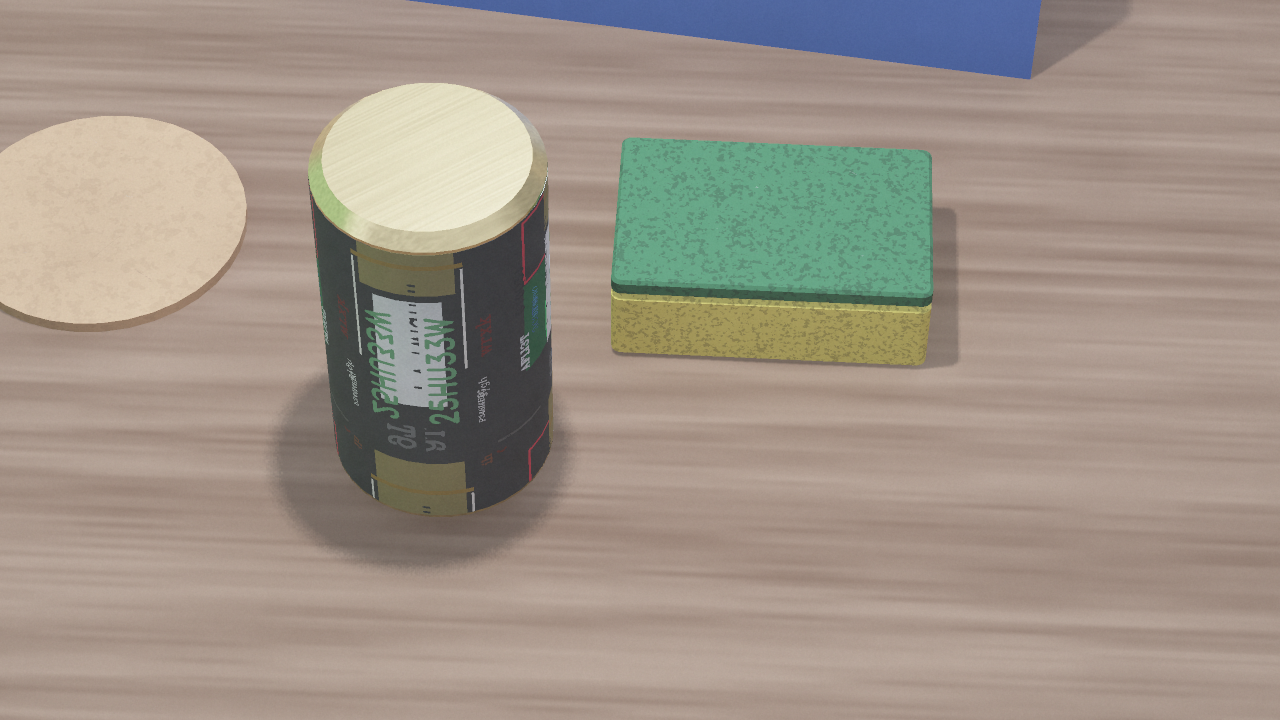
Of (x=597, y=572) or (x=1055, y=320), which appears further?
(x=1055, y=320)

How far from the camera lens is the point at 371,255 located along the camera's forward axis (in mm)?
842

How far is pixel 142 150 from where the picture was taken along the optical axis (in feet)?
3.35

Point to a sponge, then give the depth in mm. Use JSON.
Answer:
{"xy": [773, 251], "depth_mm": 953}

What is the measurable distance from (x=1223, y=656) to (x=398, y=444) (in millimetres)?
245

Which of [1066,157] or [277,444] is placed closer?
[277,444]

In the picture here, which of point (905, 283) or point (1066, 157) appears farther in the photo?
point (1066, 157)

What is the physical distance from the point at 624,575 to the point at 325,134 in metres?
0.16

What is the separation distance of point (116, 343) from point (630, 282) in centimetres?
16.4

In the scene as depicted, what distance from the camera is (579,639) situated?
898 mm

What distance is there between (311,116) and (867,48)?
18.9 cm

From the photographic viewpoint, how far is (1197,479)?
939mm

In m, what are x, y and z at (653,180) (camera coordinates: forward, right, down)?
(0.973, 0.004, -0.056)

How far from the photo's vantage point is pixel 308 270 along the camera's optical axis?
0.99 metres

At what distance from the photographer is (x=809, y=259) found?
951mm

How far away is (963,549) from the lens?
92.0 centimetres

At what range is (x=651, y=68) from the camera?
1056mm

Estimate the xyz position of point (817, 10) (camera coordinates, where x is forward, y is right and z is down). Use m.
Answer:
(1.048, 0.060, -0.118)
